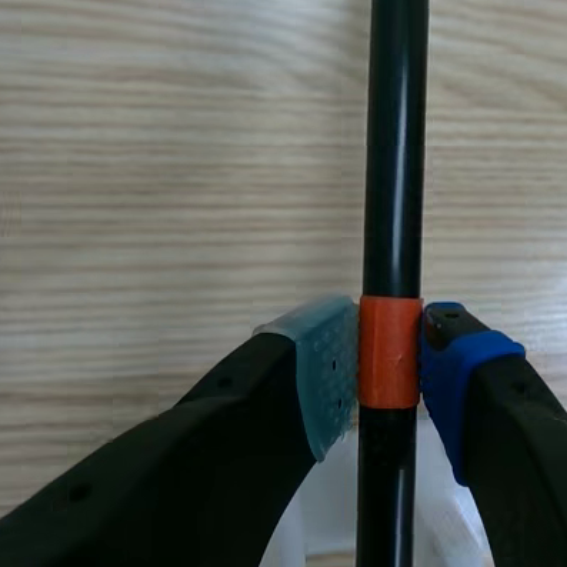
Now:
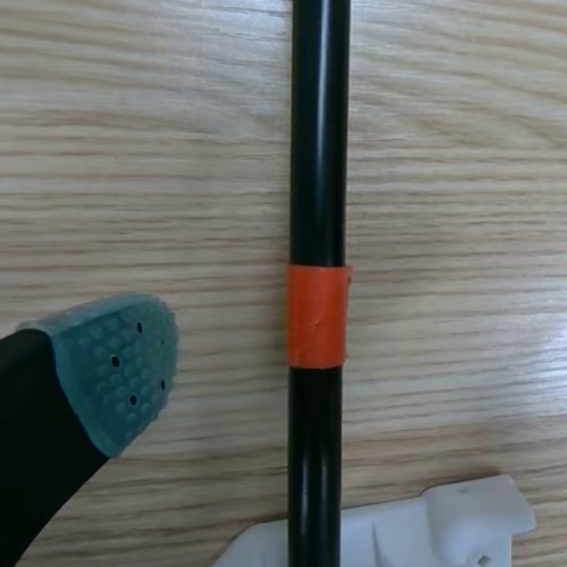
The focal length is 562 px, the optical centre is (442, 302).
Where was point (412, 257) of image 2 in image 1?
[432, 206]
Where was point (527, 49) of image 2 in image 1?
[542, 18]
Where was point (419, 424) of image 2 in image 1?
hidden
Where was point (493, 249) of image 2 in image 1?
[505, 201]
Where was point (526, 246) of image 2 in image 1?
[534, 199]
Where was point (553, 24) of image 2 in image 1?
out of view
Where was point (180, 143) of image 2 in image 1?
[233, 99]
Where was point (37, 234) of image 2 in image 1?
[111, 177]
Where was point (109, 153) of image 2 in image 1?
[171, 106]
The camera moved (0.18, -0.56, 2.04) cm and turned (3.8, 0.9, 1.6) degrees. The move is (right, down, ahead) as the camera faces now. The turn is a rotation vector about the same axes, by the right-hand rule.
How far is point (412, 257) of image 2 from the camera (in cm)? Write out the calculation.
In image 1: (432, 206)
Lens distortion: small
Corrected for the turn = (432, 206) rotated by (-3.8, -0.9, -1.6) degrees = (421, 244)
Parallax in y = 244 - 257 = -13 px
Pixels from centre = 244 - 302 = -58 px
Depth = (focal length * move down - pixels from centre * move ahead) / parallax = (562 * (-0.56) - (-58) * 2.04) / (-13) = (-314.72 - (-118.32)) / (-13) = -196.4 / (-13) = 15.1 cm
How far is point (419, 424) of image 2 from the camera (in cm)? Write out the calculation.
In image 1: hidden, so can't triangulate
Estimated depth ≈ 16.2 cm
